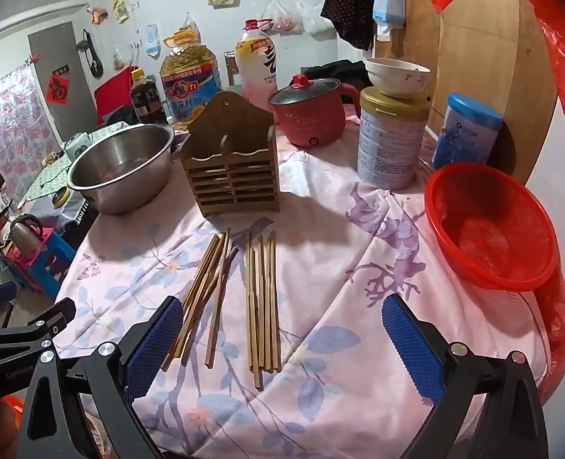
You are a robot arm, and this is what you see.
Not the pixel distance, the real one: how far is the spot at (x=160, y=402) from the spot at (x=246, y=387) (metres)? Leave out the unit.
0.111
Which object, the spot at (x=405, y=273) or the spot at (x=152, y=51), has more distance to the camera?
spot at (x=152, y=51)
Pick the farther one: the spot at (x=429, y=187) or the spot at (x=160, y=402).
spot at (x=429, y=187)
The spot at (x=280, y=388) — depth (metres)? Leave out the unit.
0.229
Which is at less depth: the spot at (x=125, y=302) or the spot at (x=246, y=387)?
spot at (x=246, y=387)
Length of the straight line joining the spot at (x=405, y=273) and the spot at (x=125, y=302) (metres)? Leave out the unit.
0.420
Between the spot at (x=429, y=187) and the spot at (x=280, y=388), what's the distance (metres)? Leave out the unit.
0.344
